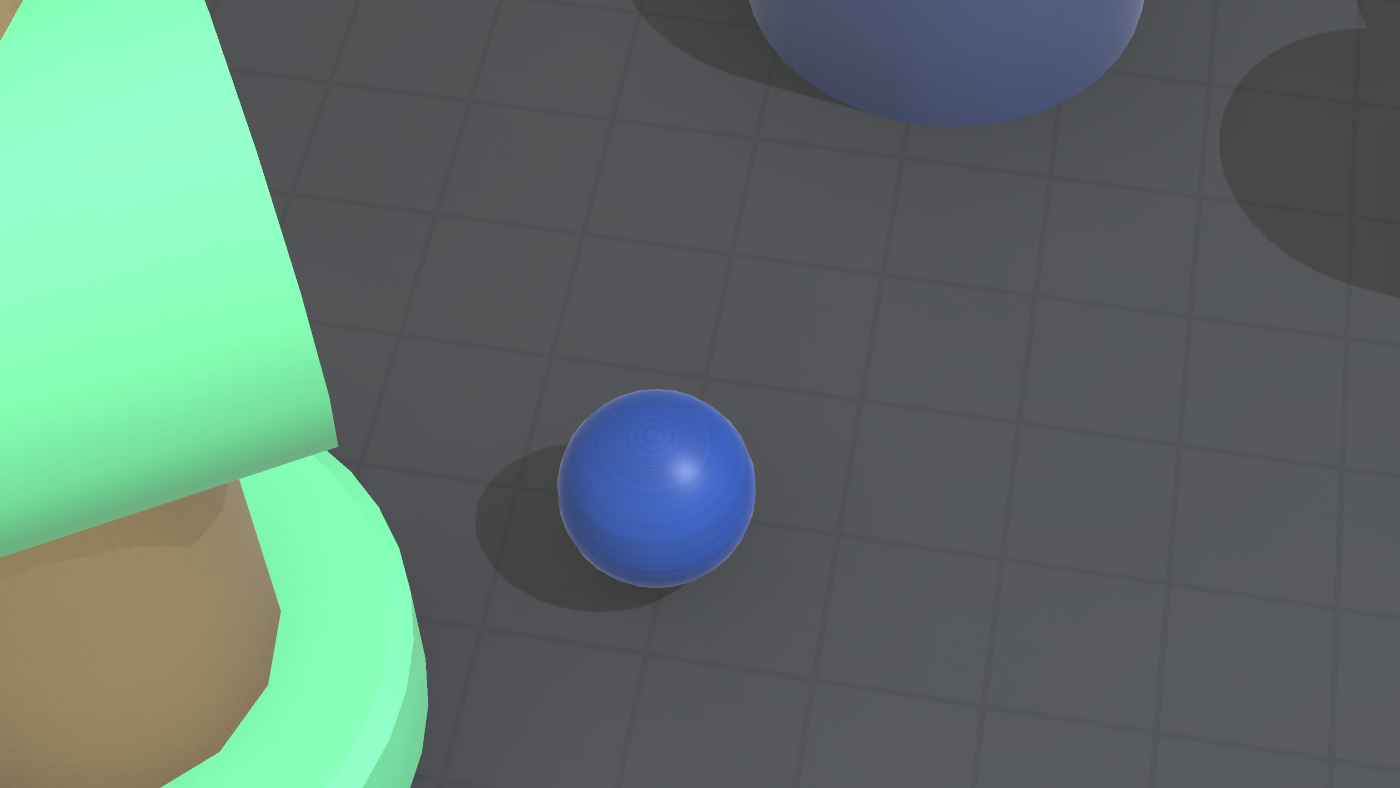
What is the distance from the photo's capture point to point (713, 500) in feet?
1.551

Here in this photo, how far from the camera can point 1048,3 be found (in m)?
0.537

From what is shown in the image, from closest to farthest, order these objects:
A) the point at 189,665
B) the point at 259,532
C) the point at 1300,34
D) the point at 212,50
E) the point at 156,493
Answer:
the point at 212,50
the point at 156,493
the point at 189,665
the point at 259,532
the point at 1300,34

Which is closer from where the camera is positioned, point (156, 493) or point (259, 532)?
point (156, 493)

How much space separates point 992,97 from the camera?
0.559 meters

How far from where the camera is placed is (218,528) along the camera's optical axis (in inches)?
15.93

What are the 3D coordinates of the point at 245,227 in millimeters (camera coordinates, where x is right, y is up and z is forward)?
(-61, 22, 325)

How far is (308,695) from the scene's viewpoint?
0.447 meters

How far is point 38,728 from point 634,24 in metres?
0.248

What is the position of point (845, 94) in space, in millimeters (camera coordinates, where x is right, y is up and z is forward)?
(34, 70, 568)

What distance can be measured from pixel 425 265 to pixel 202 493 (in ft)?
0.527

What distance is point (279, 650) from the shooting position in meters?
0.453

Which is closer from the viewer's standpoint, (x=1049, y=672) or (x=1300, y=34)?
(x=1049, y=672)

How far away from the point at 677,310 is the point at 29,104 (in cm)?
23.5

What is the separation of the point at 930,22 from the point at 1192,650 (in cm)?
15.0

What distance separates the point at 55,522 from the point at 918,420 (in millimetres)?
223

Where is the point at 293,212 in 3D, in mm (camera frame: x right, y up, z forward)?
(-93, 41, 554)

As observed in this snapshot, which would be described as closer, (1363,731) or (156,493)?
(156,493)

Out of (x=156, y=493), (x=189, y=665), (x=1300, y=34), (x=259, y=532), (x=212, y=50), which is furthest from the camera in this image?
(x=1300, y=34)

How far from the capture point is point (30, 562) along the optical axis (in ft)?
1.201

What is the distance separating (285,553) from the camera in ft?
1.523

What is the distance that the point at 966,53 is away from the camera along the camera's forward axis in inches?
21.48

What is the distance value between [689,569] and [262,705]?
0.088 metres
